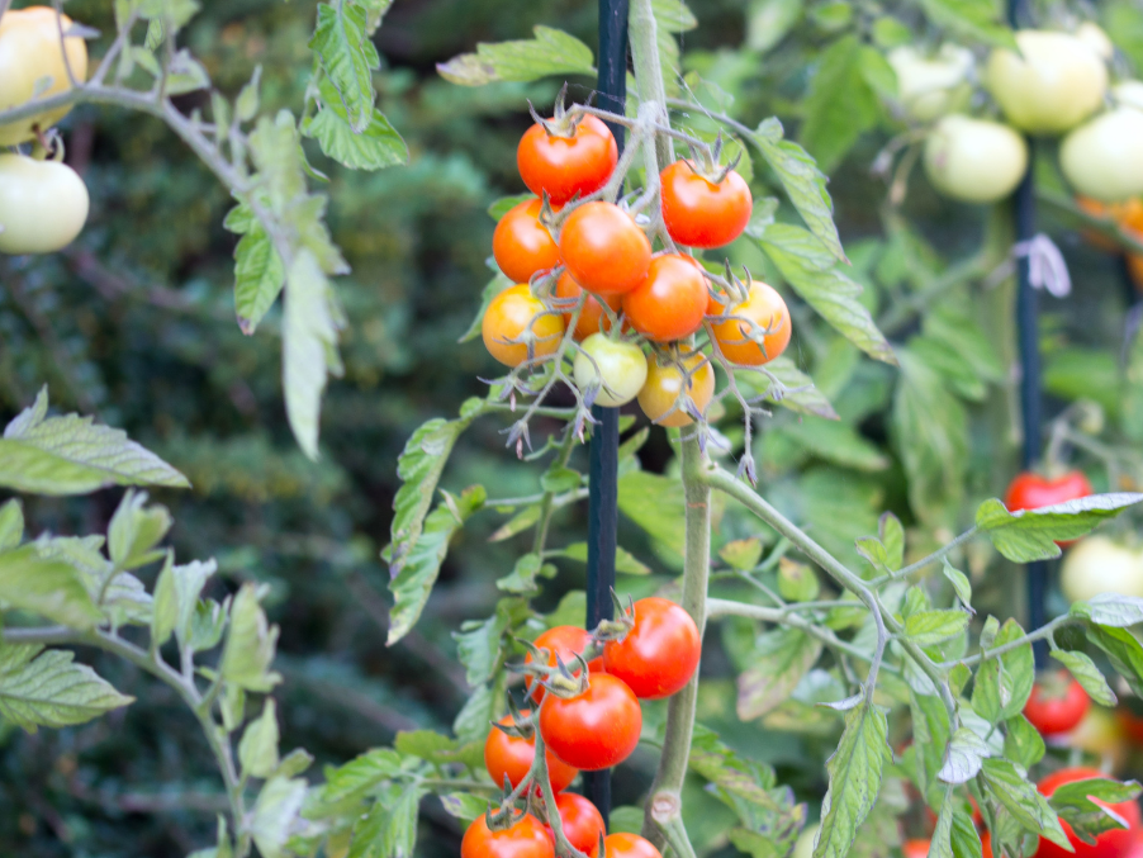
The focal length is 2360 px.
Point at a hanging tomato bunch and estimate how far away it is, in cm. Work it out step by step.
Location: (626, 275)
Endpoints: (516, 171), (758, 366)
Apparent size = sqrt((758 - 516)**2 + (366 - 171)**2) = 311 px
Real size ~ 11.8 cm
Depth = focal length * real size / apparent size = 2360 * 11.8 / 311 = 89.5 cm
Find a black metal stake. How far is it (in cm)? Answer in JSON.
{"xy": [1027, 214], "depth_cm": 129.7}
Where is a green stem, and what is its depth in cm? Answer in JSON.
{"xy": [687, 697], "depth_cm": 97.0}
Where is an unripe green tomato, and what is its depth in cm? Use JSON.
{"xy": [12, 70], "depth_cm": 85.6}
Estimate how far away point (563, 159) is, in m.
0.890
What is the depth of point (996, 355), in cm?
131.5
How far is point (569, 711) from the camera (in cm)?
88.4
